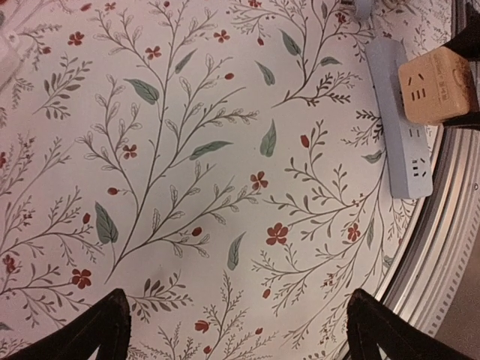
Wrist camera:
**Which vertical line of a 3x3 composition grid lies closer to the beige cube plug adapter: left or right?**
right

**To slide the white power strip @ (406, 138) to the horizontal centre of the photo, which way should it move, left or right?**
left

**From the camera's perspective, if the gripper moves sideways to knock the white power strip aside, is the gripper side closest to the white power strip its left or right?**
right

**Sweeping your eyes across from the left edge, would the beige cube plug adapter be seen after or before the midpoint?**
after

